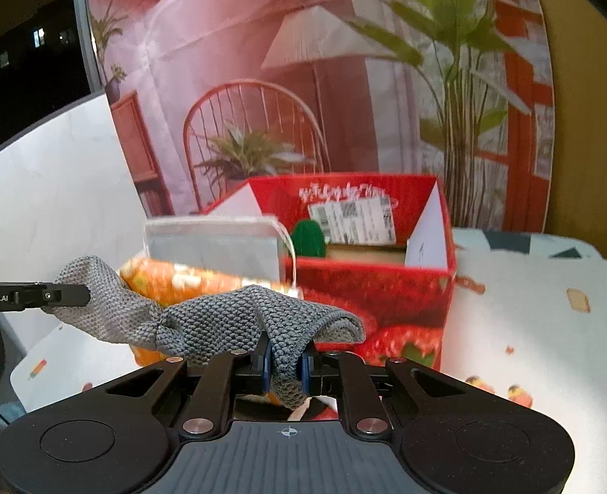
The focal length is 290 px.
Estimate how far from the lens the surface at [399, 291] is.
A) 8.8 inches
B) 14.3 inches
A
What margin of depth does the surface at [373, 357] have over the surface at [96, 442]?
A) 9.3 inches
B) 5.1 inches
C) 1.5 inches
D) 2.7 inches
A
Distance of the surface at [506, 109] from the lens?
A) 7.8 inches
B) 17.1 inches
B
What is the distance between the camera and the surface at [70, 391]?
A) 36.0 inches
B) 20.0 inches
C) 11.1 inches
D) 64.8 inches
C
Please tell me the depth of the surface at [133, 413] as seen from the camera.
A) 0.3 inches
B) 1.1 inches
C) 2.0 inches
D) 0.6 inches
C
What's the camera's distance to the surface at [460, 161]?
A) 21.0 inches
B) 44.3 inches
A
